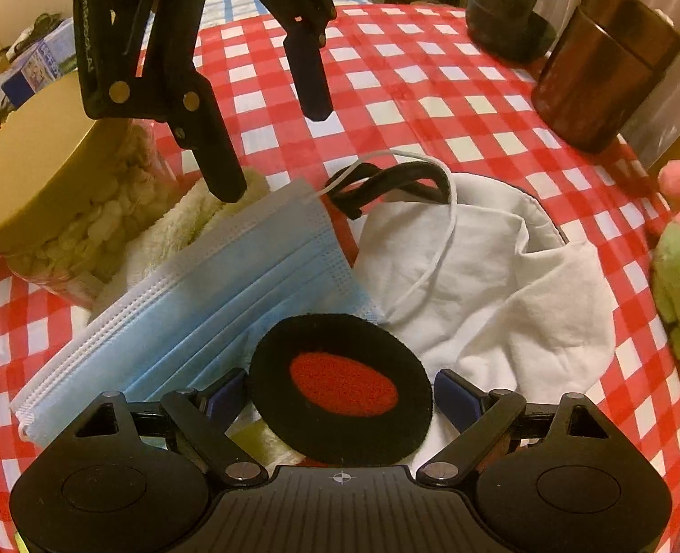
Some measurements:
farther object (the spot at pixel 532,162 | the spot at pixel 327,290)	The spot at pixel 532,162
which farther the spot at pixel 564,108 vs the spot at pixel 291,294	The spot at pixel 564,108
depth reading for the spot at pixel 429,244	14.1 centimeters
